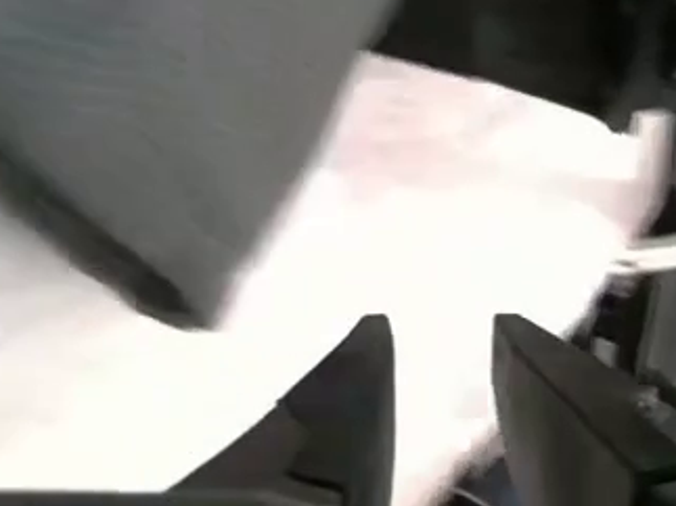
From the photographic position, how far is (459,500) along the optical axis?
319mm

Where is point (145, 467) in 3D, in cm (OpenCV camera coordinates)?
(-4.7, 5.3, 17.2)

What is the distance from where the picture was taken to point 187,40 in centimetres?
13.7

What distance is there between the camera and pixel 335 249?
0.215m

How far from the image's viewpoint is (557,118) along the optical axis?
1.126ft

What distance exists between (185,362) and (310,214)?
0.186 ft

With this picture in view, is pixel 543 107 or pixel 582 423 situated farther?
pixel 543 107

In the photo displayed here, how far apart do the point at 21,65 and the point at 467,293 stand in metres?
0.223

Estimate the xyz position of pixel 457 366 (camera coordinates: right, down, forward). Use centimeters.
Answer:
(5.5, 5.2, 31.0)

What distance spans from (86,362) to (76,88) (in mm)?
61

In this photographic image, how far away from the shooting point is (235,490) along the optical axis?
0.057 m

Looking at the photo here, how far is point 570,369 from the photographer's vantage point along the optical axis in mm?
80

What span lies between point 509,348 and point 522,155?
0.797 feet

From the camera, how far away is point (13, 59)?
0.114 meters

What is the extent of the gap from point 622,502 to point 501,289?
0.280m

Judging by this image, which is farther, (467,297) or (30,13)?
(467,297)

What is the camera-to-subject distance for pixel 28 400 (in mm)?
142

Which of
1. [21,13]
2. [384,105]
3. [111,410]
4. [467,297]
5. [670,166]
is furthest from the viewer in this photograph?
[670,166]

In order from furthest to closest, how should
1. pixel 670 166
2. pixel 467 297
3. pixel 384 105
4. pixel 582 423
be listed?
pixel 670 166, pixel 467 297, pixel 384 105, pixel 582 423

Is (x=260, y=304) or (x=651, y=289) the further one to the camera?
(x=651, y=289)

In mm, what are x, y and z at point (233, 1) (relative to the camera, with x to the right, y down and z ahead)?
(-22, -53, 142)

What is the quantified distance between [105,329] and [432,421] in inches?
7.14

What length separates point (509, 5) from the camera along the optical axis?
0.162 meters
